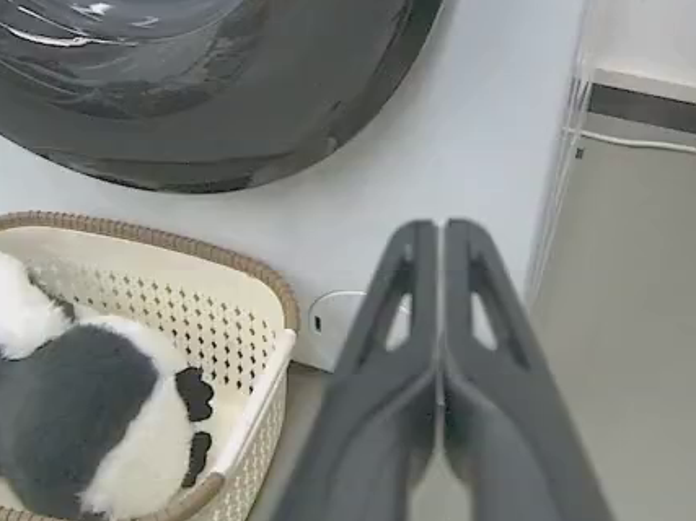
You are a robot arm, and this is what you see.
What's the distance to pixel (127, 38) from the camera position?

~0.530m

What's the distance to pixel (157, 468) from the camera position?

~0.584m

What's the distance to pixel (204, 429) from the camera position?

~0.644m

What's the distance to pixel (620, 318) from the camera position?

~0.782m

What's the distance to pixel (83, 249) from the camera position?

~0.672m

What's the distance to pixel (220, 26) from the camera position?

~0.480m

